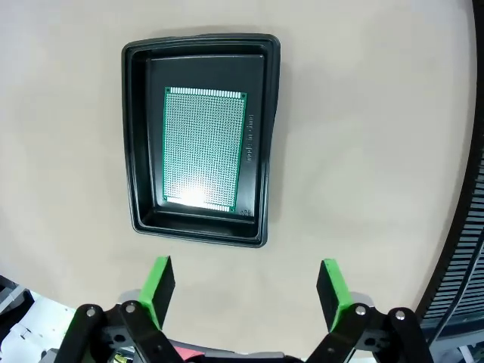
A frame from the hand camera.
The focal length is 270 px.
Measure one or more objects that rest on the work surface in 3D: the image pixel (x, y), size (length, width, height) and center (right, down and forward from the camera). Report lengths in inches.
1. black plastic tray: [249, 63], [7.4, 5.5, 1.2], [-1.6, -1.4, 9.6] in

